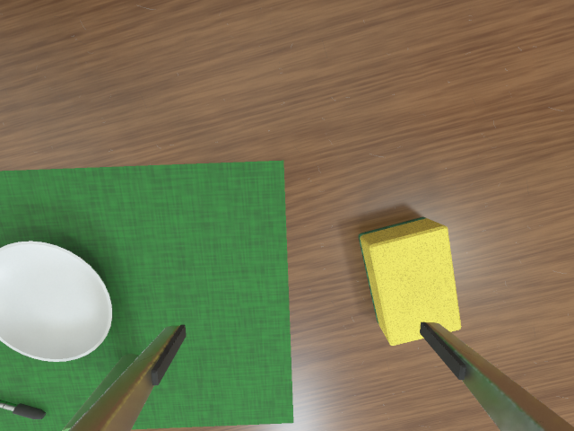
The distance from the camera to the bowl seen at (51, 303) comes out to 27.4cm.
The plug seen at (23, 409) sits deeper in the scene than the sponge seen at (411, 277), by 6.4cm.
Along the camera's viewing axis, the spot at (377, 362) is 30.1cm out.
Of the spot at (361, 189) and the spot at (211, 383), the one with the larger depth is the spot at (211, 383).
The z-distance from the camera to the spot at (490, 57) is 23.1cm.
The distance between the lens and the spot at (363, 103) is 23.8cm.
